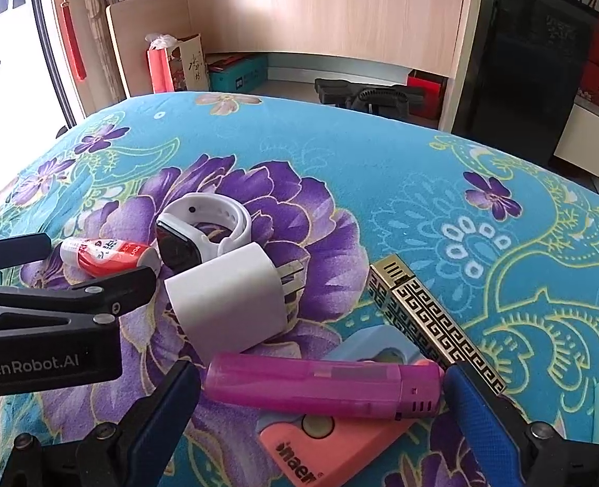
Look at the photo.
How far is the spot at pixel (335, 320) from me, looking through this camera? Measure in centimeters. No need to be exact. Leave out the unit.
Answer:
14
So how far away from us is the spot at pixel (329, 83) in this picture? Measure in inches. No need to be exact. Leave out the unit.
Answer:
43
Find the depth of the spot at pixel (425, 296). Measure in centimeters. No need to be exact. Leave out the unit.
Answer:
13
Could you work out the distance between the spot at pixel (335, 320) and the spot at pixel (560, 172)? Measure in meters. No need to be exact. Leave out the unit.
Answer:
1.38
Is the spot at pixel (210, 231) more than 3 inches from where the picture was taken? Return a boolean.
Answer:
True
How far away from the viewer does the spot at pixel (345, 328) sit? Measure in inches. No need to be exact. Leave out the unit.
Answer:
6
